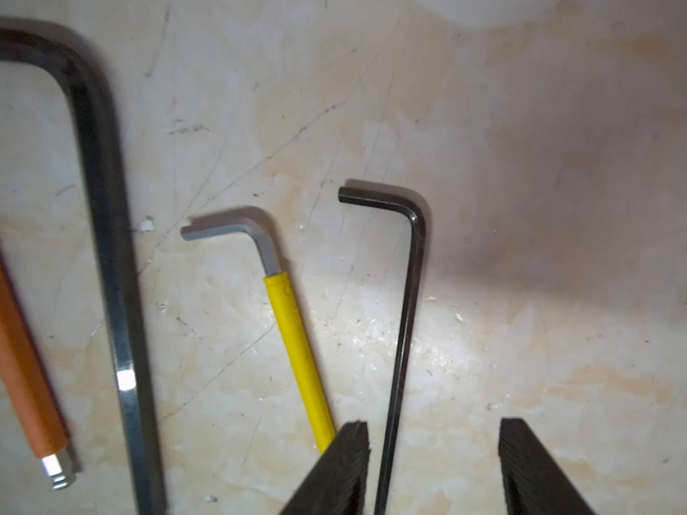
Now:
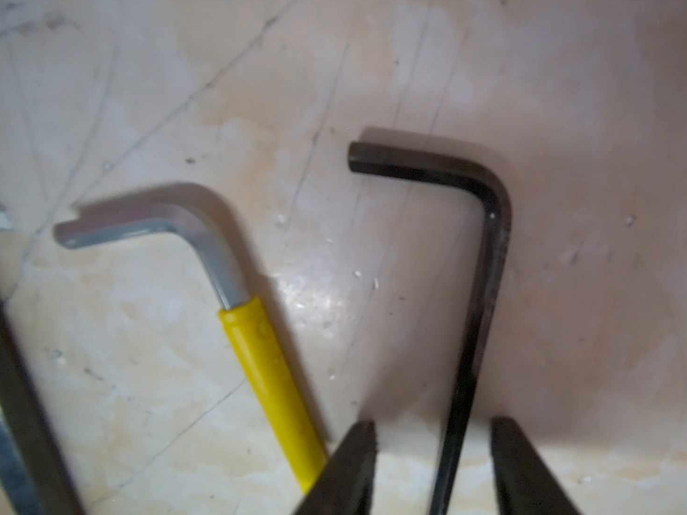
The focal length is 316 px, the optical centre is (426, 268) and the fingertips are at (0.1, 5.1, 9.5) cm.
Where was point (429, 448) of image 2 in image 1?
[387, 380]
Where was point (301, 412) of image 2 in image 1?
[306, 346]
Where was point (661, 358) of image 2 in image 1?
[527, 317]
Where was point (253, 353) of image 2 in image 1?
[280, 303]
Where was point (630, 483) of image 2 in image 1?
[523, 411]
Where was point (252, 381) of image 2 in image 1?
[278, 322]
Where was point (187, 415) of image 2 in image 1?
[234, 351]
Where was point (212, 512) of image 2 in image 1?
[241, 427]
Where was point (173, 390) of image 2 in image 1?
[227, 333]
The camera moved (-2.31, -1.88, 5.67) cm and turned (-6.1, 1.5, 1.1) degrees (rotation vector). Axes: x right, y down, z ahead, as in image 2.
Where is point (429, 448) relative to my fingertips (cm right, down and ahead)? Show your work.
Match in image 1: (387, 380)
Lens distortion: small
Corrected for the turn = (387, 380) rotated by (6.1, -1.5, -1.1) degrees = (382, 344)
Parallax in y = 344 - 448 = -104 px
Pixels from centre = 344 - 268 = 76 px
Depth = (focal length × move down - pixels from centre × move ahead) / parallax = (316 × (-1.88) - 76 × 5.67) / (-104) = (-594.08 - 430.92) / (-104) = -1025 / (-104) = 9.9 cm
Right of the camera ≈ 0.1 cm
Down from the camera ≈ 5.2 cm
From the fingertips = (right, down, depth) - fingertips = (0.1, 5.2, 9.9) - (0.1, 5.1, 9.5) = (0.0, 0.1, 0.4) cm
Between the fingers? yes
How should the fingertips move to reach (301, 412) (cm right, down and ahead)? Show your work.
Match in image 1: (306, 346)
Lens distortion: small
Corrected for the turn = (306, 346) rotated by (6.1, -1.5, -1.1) degrees = (300, 314)
Parallax in y = 314 - 412 = -98 px
Pixels from centre = 314 - 268 = 46 px
Depth = (focal length × move down - pixels from centre × move ahead) / parallax = (316 × (-1.88) - 46 × 5.67) / (-98) = (-594.08 - 260.82) / (-98) = -854.9 / (-98) = 8.7 cm
Right of the camera ≈ -3.5 cm
Down from the camera ≈ 3.7 cm
From the fingertips = (right, down, depth) - fingertips = (-3.5, 3.7, 8.7) - (0.1, 5.1, 9.5) = (-3.6, -1.4, -0.8) cm
Between the fingers? maybe
